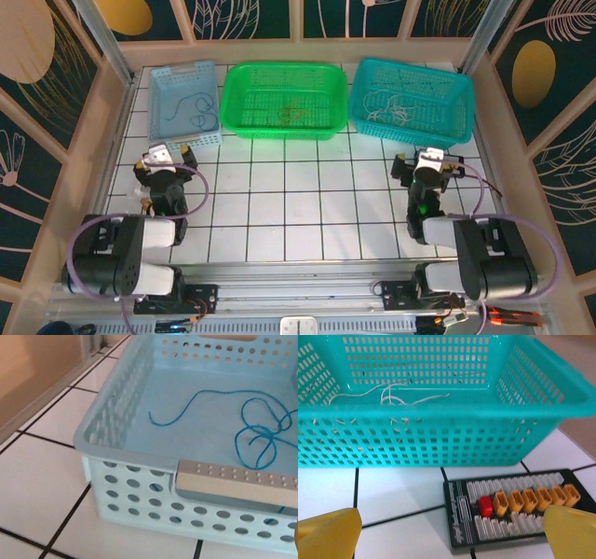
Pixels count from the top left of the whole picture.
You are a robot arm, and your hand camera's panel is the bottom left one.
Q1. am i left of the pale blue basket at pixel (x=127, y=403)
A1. No

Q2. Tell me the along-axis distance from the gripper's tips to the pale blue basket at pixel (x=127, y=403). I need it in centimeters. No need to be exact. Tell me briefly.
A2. 20 cm or so.

